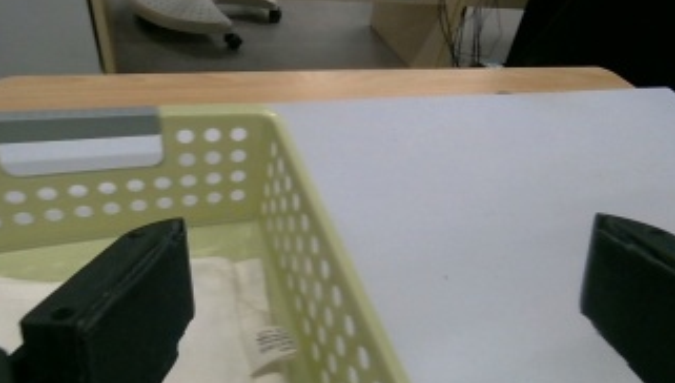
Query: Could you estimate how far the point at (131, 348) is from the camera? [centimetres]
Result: Approx. 6.9 centimetres
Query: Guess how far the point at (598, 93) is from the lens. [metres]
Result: Approx. 0.576 metres
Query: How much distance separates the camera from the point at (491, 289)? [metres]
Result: Approx. 0.305 metres
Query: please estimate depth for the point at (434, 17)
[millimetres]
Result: Approx. 1726 millimetres
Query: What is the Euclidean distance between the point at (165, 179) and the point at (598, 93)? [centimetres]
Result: Approx. 54.0 centimetres
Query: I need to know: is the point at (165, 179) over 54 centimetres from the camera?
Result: Nope
